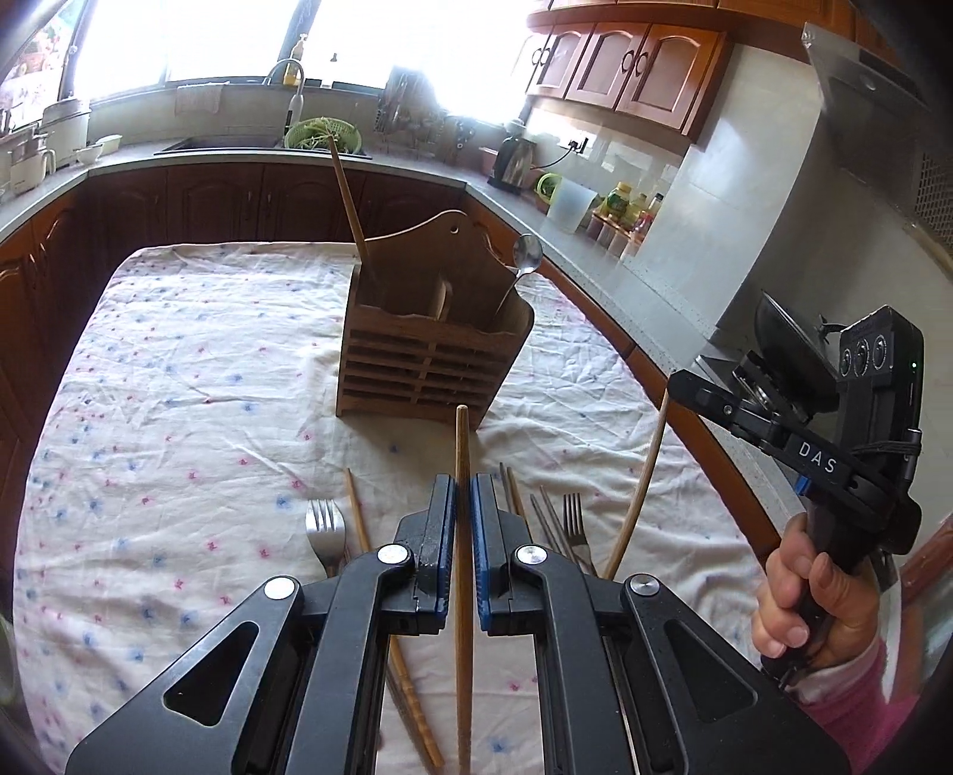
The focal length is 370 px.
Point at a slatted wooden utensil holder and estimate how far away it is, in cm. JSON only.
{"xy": [428, 343], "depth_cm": 29.0}
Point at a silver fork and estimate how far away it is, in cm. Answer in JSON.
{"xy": [326, 528], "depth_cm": 23.5}
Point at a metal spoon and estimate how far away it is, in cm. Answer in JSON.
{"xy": [528, 251], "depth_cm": 31.0}
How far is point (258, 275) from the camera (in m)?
0.446
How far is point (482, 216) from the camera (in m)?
1.112
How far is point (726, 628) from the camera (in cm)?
25.6
